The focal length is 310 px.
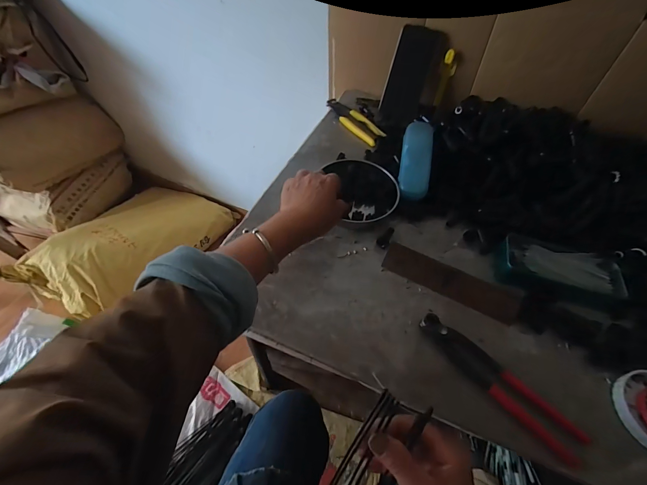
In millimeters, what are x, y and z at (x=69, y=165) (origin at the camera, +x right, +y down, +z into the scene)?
(-1007, -304, 1225)

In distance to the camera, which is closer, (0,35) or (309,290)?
(309,290)

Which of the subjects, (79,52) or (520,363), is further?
(79,52)

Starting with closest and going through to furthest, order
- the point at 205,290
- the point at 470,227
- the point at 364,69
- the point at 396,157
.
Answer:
1. the point at 205,290
2. the point at 470,227
3. the point at 396,157
4. the point at 364,69

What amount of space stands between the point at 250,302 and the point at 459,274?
0.946 feet

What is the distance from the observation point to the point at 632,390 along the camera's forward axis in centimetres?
36.7

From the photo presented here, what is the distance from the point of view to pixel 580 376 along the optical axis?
0.378 metres

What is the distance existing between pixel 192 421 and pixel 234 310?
36.82 inches

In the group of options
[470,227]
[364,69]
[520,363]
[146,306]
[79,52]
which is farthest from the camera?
[79,52]

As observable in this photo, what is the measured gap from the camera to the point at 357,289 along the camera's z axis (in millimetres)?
422

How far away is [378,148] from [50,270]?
3.698 ft

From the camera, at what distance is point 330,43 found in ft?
2.362

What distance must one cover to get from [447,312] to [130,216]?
4.228ft

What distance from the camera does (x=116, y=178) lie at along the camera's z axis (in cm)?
141.8

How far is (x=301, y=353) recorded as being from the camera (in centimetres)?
37.4

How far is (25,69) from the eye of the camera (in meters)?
1.016

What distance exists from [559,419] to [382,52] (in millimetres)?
733

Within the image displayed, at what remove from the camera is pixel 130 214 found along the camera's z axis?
1270mm

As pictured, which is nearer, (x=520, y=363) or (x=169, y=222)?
(x=520, y=363)

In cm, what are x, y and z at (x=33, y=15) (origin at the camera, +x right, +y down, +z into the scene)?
(-92.0, -72.0, 98.3)

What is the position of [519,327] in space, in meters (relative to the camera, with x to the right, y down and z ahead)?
(0.257, 0.112, 0.406)

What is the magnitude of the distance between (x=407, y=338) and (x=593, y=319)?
0.791ft

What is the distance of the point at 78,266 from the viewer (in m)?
1.014
